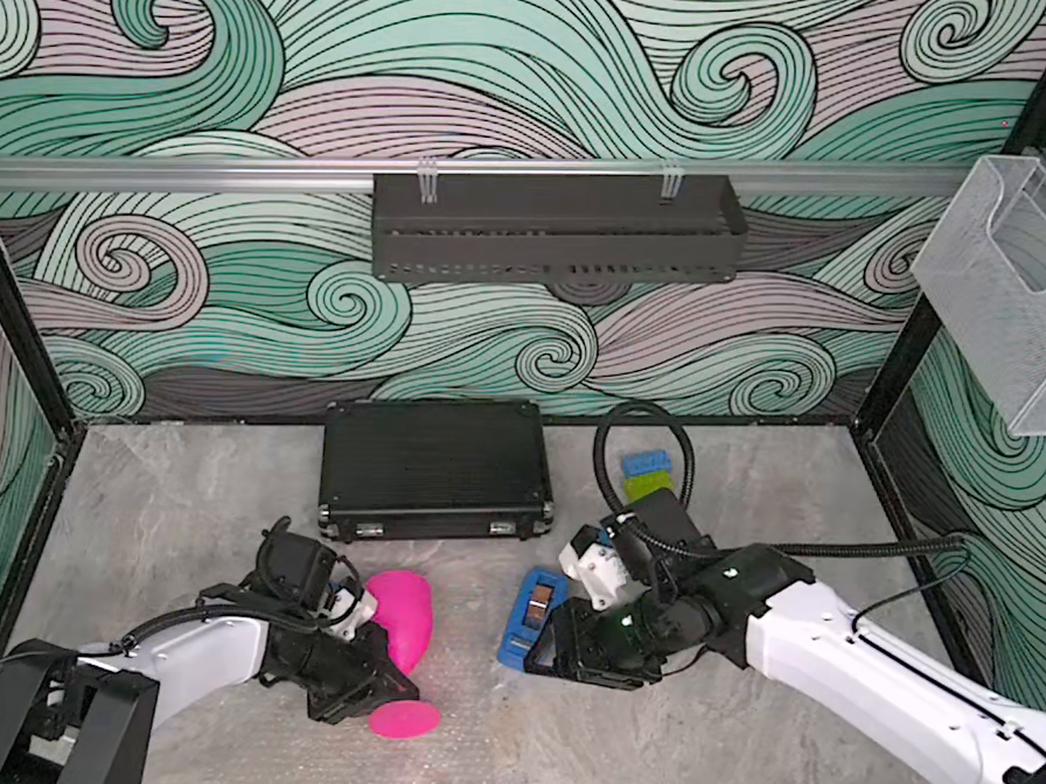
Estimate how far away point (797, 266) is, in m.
1.092
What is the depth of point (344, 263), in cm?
108.6
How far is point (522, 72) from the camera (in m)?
0.902
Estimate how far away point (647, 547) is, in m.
0.676
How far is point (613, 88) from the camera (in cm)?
91.7
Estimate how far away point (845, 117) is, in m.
0.941
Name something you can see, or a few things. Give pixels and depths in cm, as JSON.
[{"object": "blue tape dispenser", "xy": [543, 590], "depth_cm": 99.6}, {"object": "clear bubble wrap sheet", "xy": [274, 767], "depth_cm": 89.6}, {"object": "pink plastic wine glass", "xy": [404, 601], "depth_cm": 93.4}, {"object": "black hard case", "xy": [469, 448], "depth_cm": 116.9}, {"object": "blue green sponge block", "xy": [644, 475], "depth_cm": 115.2}]
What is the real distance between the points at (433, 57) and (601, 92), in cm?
18.6
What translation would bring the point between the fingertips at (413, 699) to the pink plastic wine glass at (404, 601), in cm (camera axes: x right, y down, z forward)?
-1.1, -9.7, 4.3
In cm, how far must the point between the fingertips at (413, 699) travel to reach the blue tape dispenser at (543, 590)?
21.0
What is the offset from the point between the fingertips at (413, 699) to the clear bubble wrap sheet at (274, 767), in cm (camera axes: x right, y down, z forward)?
-14.7, 7.3, 0.5
